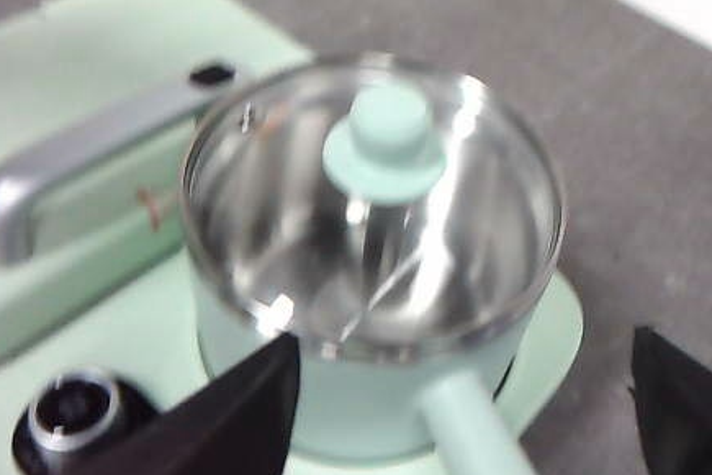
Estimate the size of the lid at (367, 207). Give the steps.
True size ≈ 15.3 cm
Edge pixels: (184, 207), (562, 207)
Size in the image = 562 - 184 = 378 px
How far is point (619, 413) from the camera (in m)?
0.416
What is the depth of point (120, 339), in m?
0.334
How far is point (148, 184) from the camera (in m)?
0.352
